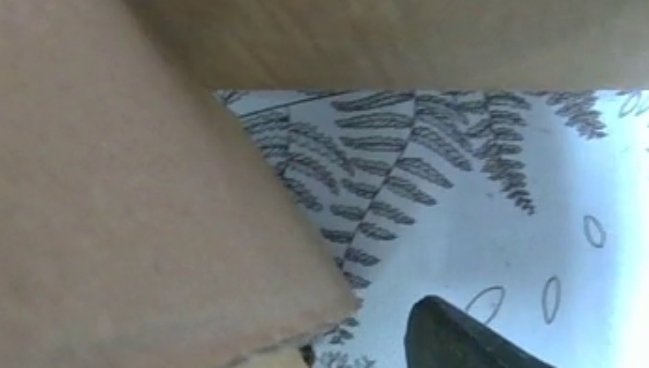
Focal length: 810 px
* **farther one between point column 449, row 352 and point column 392, row 121:** Point column 392, row 121.
* **depth reading for point column 263, row 49:** 11 cm.
* **point column 496, row 12 depth estimate:** 9 cm.
* **point column 426, row 46 camera depth:** 10 cm.
* **point column 467, row 269 distance from viewpoint:** 16 cm.
* **depth at point column 633, row 151:** 16 cm.
